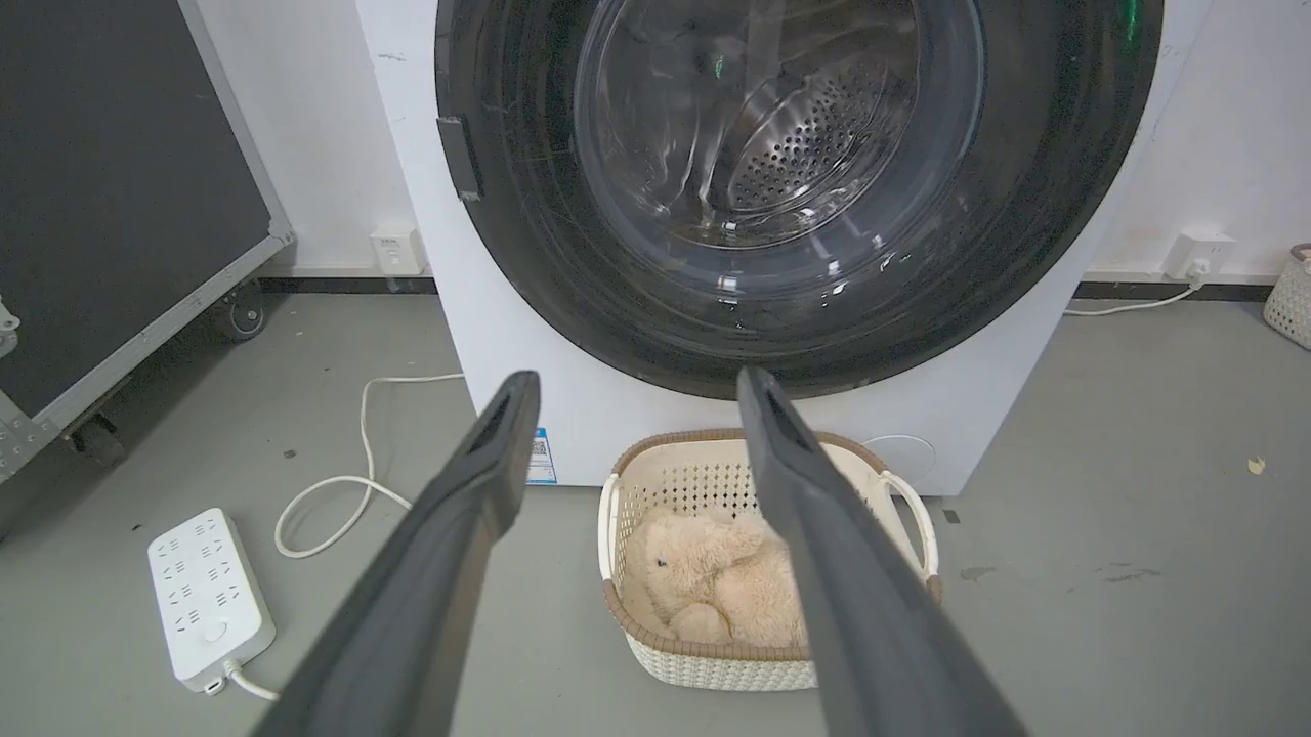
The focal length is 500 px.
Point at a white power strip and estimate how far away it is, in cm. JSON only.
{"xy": [216, 620], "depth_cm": 54.1}
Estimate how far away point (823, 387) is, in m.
0.480
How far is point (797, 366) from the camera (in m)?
0.469
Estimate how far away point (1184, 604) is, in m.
0.550
